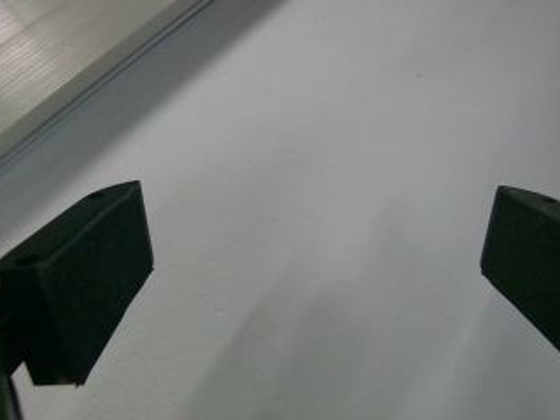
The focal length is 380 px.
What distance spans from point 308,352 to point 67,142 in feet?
0.535

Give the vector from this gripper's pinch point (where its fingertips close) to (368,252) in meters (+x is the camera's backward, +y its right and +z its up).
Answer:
(-0.037, 0.022, -0.015)

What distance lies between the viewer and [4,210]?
183 millimetres

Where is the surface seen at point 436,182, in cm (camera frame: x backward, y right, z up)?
(-16.1, 6.7, 1.2)

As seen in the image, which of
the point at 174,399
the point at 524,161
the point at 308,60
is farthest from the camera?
the point at 308,60

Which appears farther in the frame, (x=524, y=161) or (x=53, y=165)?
(x=53, y=165)

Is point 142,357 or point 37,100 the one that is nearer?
point 142,357

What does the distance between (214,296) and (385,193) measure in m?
0.082

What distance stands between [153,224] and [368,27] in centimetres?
16.3

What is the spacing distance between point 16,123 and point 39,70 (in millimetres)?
38

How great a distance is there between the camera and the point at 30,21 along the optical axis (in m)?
0.237

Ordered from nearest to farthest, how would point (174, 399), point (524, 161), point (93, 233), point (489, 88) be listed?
1. point (93, 233)
2. point (174, 399)
3. point (524, 161)
4. point (489, 88)

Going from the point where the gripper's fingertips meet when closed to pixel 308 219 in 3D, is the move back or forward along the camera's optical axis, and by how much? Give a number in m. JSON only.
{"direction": "forward", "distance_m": 0.048}

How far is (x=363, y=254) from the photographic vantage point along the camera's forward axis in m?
0.148

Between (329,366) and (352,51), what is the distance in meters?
0.164

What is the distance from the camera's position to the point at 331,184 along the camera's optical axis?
0.167 m

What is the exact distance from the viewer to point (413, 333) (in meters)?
0.131

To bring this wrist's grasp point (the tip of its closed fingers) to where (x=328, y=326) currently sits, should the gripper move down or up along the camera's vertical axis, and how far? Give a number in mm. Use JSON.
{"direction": "down", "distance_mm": 40}

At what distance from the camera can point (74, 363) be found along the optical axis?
0.072m

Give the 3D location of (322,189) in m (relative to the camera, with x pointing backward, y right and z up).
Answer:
(-0.166, 0.019, 0.009)

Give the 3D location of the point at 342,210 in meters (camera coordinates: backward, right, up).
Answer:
(-0.159, 0.026, 0.000)

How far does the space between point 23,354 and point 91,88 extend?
0.181 m

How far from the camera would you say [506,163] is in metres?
0.161

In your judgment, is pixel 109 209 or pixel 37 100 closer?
pixel 109 209

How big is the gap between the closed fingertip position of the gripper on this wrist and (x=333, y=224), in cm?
4.7

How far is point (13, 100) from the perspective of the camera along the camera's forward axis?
201 millimetres

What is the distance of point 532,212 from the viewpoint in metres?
0.076
